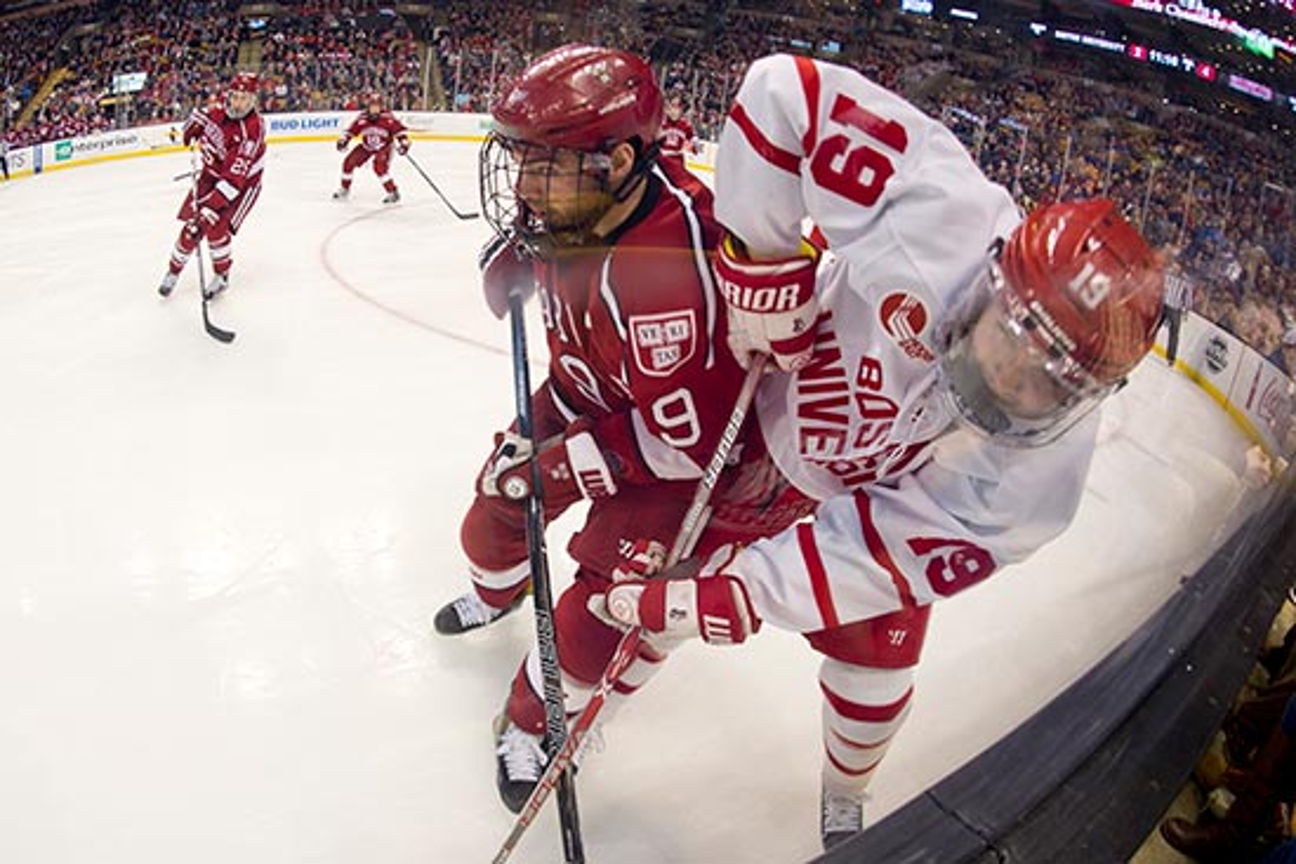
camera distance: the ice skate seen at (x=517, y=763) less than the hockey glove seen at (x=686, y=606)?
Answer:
No
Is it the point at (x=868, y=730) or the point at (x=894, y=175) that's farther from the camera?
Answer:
point at (x=868, y=730)
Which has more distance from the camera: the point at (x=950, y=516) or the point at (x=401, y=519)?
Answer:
point at (x=401, y=519)
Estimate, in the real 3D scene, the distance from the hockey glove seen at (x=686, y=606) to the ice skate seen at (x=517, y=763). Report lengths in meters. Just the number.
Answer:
0.96
